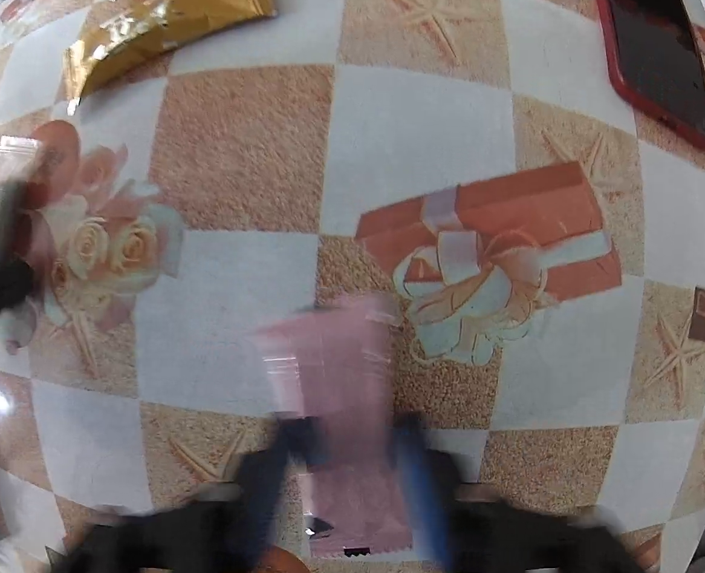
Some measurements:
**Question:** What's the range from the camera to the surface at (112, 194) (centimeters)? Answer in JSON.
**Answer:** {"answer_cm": 12.5}

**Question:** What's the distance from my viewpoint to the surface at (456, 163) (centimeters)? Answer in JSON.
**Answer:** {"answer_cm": 12.6}

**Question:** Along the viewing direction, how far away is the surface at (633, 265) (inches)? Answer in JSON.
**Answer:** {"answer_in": 5.0}

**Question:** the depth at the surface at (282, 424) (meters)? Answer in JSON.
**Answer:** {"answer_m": 0.104}

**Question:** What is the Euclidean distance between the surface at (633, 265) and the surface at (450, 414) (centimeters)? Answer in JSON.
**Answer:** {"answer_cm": 10.4}

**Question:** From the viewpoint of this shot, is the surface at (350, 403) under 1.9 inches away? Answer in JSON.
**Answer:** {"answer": false}

